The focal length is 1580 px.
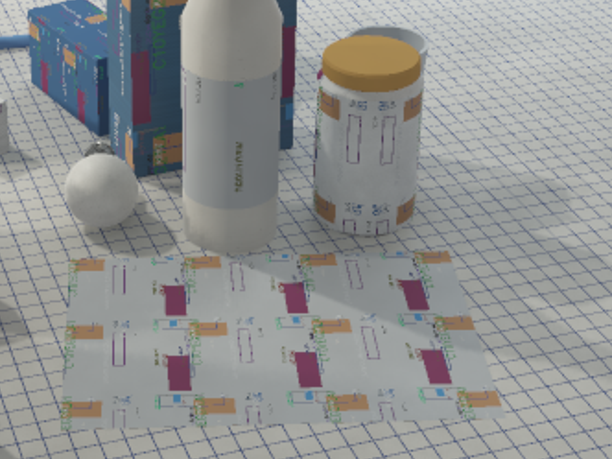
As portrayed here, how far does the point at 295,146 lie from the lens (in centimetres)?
139.6

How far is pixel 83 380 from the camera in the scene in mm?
1092

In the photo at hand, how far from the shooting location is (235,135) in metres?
1.186

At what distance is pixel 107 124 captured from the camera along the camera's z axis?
54.98 inches

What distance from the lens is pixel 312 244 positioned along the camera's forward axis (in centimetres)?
125.6

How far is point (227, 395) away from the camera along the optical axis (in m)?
1.085

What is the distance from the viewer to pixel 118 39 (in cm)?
129.7

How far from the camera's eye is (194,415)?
1.064 meters

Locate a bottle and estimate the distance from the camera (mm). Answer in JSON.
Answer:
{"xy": [231, 83], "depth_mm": 1163}
